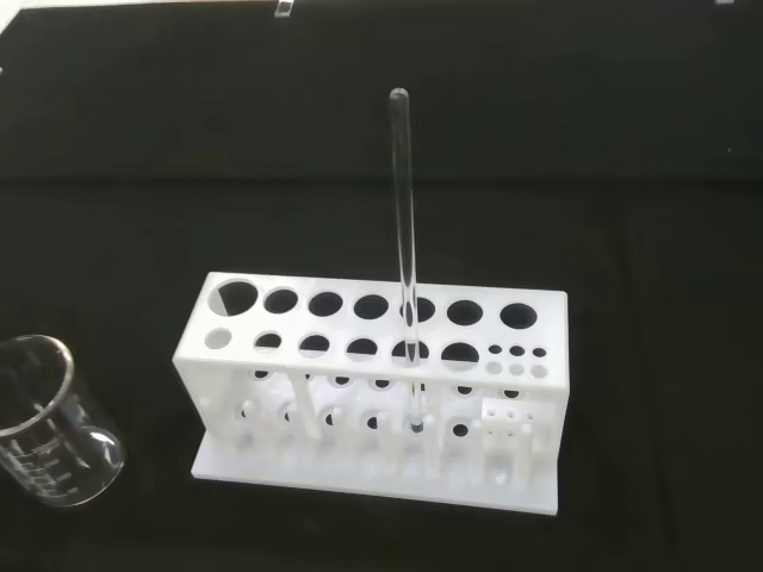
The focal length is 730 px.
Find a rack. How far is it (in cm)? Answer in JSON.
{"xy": [382, 393], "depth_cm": 49.8}
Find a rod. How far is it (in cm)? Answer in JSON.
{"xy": [405, 238], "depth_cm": 36.5}
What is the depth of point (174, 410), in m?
0.510
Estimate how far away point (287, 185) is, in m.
0.664
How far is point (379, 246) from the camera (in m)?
0.603
